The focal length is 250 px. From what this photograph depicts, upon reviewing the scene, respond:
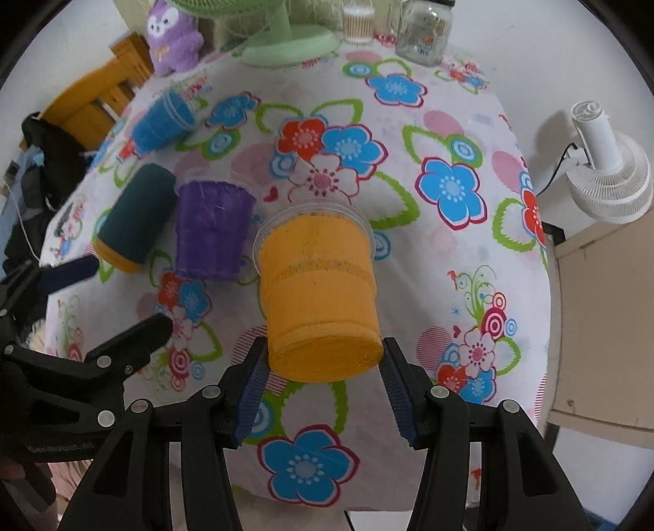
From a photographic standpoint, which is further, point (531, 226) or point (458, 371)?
point (531, 226)

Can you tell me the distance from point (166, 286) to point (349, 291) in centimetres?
20.1

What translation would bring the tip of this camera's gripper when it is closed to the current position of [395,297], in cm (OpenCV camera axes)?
(5.6, -2.2, 7.0)

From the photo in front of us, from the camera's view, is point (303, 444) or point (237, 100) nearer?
point (303, 444)

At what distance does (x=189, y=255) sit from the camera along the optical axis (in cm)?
16.3

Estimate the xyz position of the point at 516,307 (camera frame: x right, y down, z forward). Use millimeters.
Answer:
(183, 26, 189)

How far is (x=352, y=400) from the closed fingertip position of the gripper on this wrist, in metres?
0.084

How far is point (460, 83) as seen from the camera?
261mm

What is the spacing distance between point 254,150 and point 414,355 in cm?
25.8

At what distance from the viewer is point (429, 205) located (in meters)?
0.216

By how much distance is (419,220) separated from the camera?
0.213m

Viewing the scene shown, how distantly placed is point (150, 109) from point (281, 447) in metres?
0.407

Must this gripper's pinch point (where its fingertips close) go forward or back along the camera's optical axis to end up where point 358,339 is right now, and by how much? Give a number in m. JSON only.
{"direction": "back", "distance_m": 0.034}

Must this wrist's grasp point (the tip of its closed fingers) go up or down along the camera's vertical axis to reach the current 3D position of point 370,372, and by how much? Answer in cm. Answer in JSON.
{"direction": "down", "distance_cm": 3.7}

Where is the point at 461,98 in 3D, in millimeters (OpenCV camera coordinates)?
(196, -261, 251)

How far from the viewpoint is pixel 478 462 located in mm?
160

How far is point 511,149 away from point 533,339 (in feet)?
0.782

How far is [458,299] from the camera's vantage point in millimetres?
195

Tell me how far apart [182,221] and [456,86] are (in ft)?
1.337

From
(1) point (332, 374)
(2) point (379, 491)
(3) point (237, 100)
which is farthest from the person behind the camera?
(3) point (237, 100)

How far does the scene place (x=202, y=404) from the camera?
0.066 m

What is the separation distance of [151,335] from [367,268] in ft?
0.364

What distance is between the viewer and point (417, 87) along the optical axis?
0.843 ft

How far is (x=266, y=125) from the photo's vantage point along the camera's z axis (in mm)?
250

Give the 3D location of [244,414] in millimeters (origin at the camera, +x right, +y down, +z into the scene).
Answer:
(-26, 44, 71)

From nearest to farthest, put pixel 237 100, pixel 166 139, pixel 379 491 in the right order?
pixel 379 491, pixel 166 139, pixel 237 100

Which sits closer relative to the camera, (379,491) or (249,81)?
(379,491)
